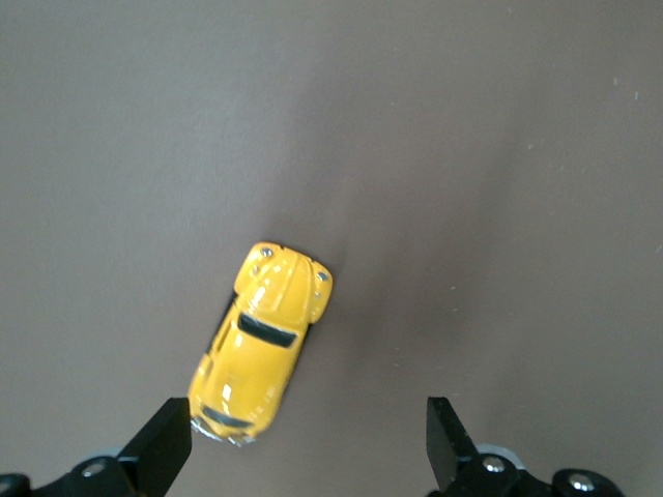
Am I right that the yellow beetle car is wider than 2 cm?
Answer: yes
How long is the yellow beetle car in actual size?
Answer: around 10.9 cm
